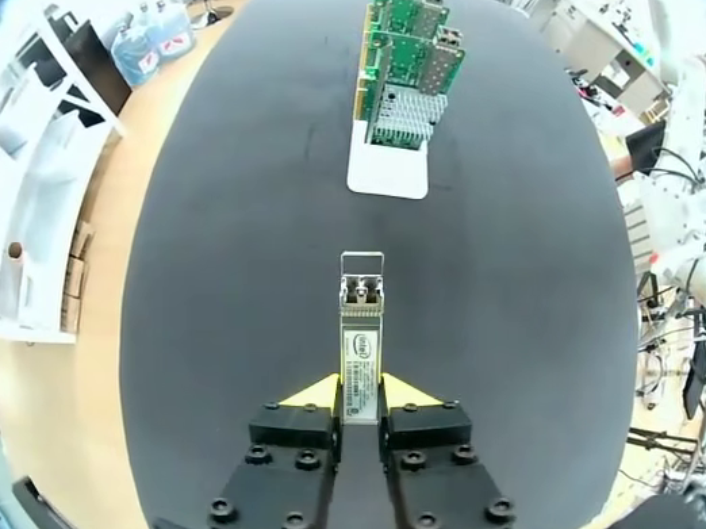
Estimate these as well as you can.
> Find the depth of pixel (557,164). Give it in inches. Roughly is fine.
Close to 12 inches.
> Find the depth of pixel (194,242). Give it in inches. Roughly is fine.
Close to 10 inches.
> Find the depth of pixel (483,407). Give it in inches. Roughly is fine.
Close to 9 inches.
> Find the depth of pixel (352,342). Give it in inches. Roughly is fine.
Close to 4 inches.
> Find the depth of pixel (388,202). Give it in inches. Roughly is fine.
Close to 11 inches.
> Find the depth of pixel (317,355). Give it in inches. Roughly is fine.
Close to 9 inches.
